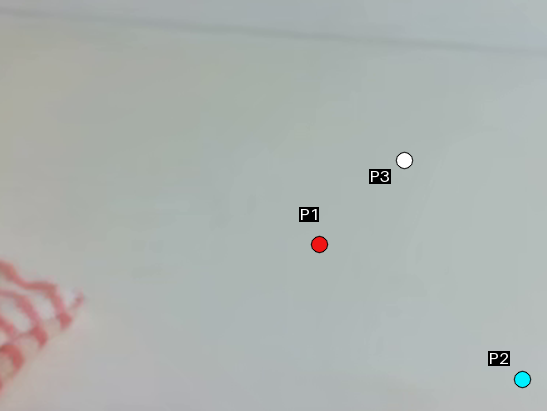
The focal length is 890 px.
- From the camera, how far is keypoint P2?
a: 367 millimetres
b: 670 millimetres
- a
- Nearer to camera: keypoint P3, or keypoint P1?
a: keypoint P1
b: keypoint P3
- a
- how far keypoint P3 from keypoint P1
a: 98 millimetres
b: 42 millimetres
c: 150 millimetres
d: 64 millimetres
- a
